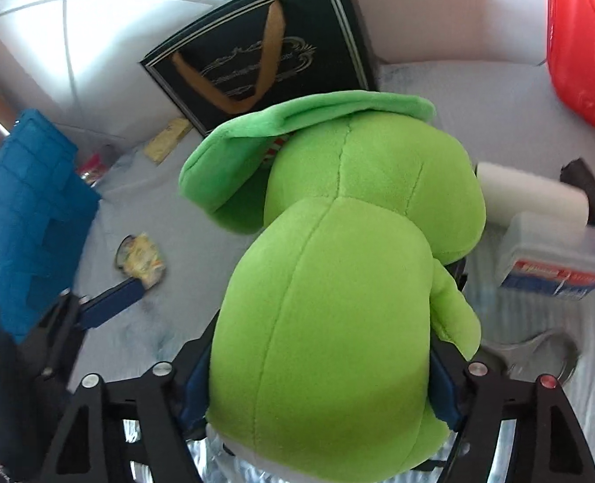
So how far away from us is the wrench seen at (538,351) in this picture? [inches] About 4.8 in
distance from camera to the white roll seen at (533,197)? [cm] About 13.4 cm
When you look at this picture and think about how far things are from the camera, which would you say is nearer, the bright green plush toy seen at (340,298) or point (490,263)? The bright green plush toy seen at (340,298)
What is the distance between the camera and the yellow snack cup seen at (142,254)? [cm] About 31.1 cm
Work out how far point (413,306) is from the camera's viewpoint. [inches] About 3.2 in
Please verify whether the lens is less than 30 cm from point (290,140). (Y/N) Y
